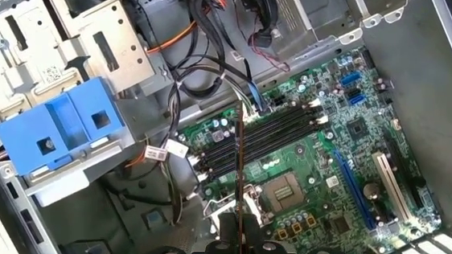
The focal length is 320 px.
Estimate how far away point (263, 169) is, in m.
0.375
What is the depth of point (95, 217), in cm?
33.5
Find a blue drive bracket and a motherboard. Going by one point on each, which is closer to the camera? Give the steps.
Blue drive bracket: pixel (47, 134), depth ≈ 21.8 cm
Motherboard: pixel (334, 180), depth ≈ 37.7 cm
Compare the depths: 21.8 < 37.7
Closer: blue drive bracket
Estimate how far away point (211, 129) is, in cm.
37.0
